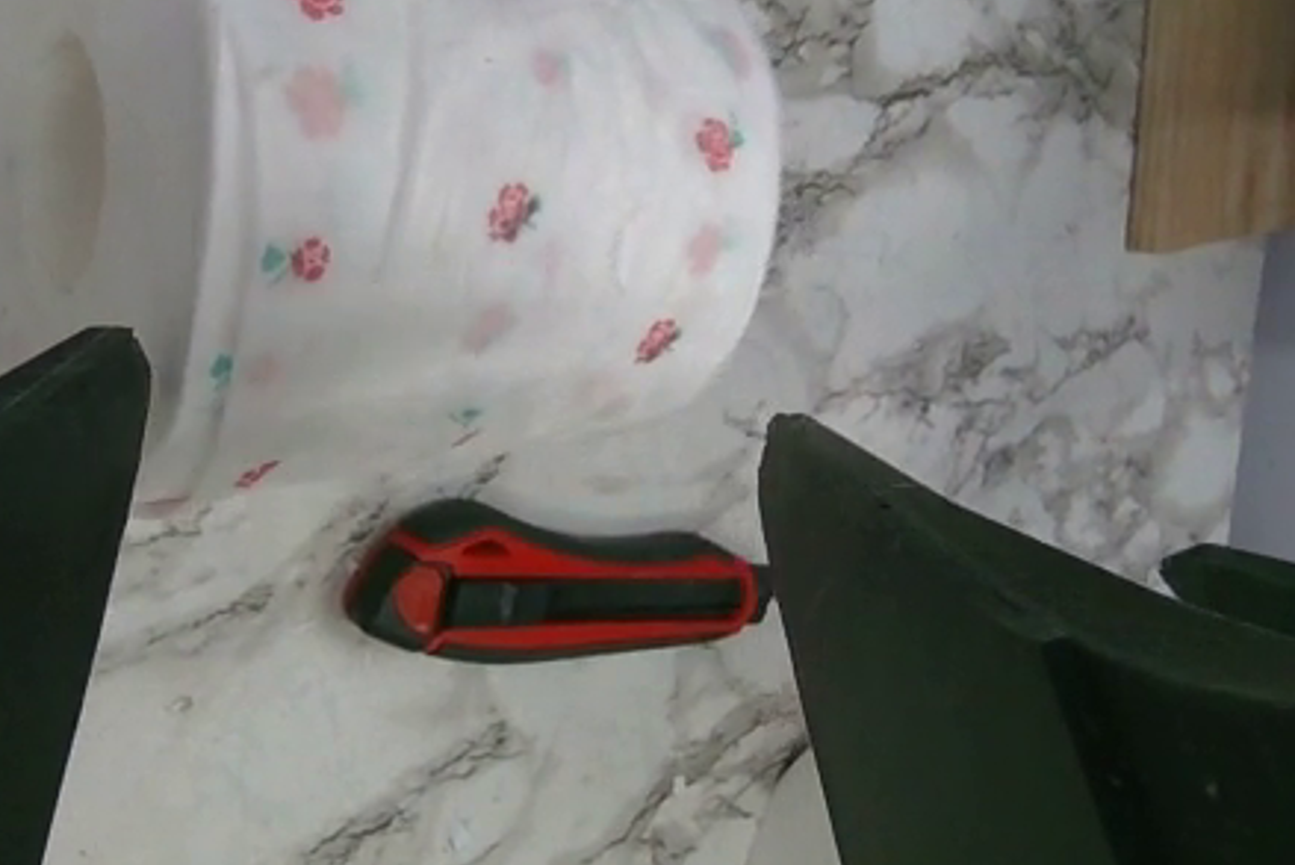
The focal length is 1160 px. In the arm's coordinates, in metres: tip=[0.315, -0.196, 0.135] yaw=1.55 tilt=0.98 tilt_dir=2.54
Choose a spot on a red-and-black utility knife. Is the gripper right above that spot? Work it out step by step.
Red-and-black utility knife: pixel (470, 586)
Where the gripper would land: (339, 415)
Error right in the image ≈ 0.089 m
Error up in the image ≈ -0.069 m
Image right, in the arm's axes = (cos(yaw), sin(yaw)) = (cos(1.55), sin(1.55)) = (0.021, 1.000)
Image up, in the arm's axes = (-sin(yaw), cos(yaw)) = (-1.000, 0.021)
Move = error right · image right + error up · image up = 0.089 · (0.021, 1.000) + (-0.069) · (-1.000, 0.021) = (0.071, 0.088) m
New position = tip + move = (0.315, -0.196) + (0.071, 0.088) = (0.386, -0.108) m
Length of the move = √(0.071² + 0.088²) = 0.113 m
Lined up (within 0.02 m)? 0.113 ≥ 0.02, so no
